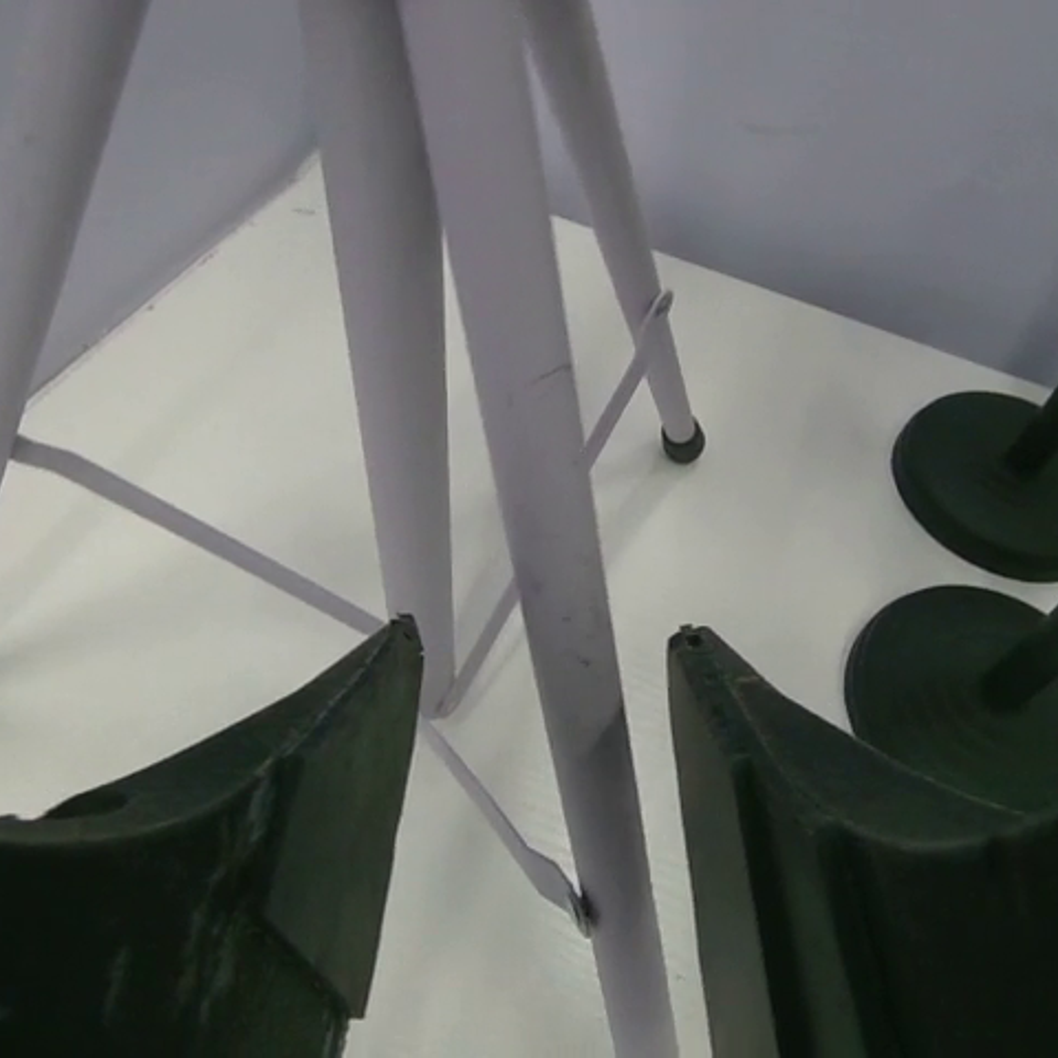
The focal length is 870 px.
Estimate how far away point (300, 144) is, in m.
0.516
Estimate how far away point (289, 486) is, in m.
0.374
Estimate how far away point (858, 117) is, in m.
0.441
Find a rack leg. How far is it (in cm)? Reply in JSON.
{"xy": [463, 45], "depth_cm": 9.5}
